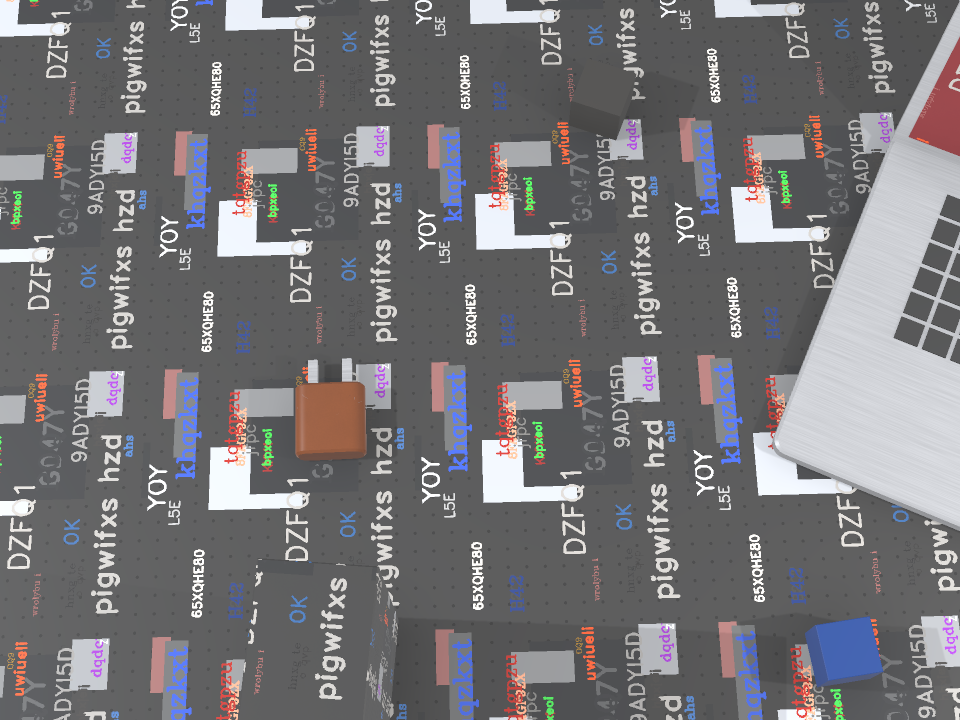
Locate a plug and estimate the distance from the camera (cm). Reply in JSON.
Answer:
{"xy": [330, 416], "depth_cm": 94.0}

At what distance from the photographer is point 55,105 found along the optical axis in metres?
1.04

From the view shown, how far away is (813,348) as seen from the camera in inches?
37.85

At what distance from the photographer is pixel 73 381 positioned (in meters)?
0.97

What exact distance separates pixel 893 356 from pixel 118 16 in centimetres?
58.5

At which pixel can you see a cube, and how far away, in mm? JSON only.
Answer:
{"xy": [601, 99], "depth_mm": 997}

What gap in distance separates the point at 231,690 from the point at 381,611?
0.540 ft

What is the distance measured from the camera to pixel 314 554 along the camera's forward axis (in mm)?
932

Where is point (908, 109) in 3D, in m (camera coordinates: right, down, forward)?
(0.282, -0.165, 0.983)

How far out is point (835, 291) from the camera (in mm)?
974

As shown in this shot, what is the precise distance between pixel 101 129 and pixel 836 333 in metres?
0.52

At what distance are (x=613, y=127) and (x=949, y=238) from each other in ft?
0.77

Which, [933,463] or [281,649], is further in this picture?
[933,463]

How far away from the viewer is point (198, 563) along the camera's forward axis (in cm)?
93.1

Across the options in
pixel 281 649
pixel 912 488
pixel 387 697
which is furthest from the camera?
pixel 912 488

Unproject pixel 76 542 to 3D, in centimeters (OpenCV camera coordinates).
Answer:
(-25.3, 11.4, 93.6)

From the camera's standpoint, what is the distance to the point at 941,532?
3.062ft

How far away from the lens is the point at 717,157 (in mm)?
1020
